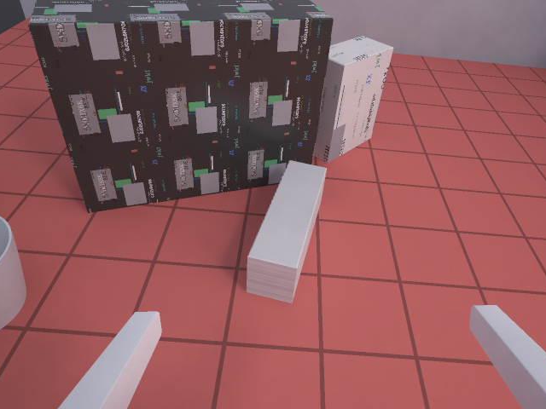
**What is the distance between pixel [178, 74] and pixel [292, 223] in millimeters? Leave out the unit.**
119

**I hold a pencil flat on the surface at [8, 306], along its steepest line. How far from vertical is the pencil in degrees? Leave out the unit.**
9

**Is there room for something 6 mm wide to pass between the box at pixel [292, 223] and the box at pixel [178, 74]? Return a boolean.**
True

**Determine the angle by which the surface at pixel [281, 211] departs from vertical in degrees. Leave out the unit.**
90

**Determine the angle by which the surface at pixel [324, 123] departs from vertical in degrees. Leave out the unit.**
0

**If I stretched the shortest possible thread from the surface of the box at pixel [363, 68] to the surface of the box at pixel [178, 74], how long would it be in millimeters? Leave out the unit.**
9

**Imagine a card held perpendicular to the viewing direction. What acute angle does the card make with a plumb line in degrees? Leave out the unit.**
41

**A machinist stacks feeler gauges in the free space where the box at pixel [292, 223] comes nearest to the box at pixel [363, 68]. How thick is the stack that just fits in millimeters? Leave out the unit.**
56

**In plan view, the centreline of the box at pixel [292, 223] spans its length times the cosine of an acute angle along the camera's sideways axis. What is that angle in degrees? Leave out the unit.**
75

